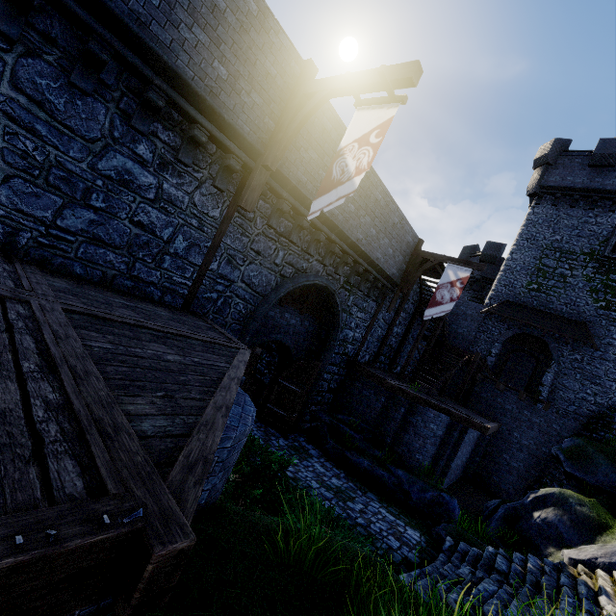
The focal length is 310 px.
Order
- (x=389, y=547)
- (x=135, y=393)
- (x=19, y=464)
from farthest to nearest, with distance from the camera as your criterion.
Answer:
(x=389, y=547) → (x=135, y=393) → (x=19, y=464)

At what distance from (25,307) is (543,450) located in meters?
24.1

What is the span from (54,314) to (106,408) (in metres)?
2.18

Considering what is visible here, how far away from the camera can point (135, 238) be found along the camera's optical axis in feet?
22.2

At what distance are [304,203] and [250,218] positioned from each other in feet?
5.85

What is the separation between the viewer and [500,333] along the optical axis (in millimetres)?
21172

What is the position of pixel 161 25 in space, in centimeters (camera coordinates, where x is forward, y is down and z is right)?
(548, -502, -261)

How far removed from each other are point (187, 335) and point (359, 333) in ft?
35.4

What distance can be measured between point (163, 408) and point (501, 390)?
843 inches

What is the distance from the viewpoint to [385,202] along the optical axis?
40.3 ft

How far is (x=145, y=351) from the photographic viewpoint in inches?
162

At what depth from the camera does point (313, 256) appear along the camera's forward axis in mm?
10797

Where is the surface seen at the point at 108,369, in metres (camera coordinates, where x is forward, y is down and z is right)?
(3.19, 0.63, -2.07)

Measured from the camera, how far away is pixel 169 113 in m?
6.45

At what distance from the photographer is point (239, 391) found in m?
5.14

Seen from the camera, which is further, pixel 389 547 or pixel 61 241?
pixel 389 547

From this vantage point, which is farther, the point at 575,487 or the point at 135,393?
the point at 575,487

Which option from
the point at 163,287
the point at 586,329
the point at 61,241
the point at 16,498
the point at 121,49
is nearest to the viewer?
the point at 16,498

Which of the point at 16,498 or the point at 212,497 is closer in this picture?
the point at 16,498

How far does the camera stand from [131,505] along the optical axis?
170 centimetres

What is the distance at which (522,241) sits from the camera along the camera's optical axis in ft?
72.1

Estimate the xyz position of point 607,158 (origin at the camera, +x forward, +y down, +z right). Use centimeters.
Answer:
(1970, -957, 1918)

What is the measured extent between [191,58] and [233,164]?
205 centimetres
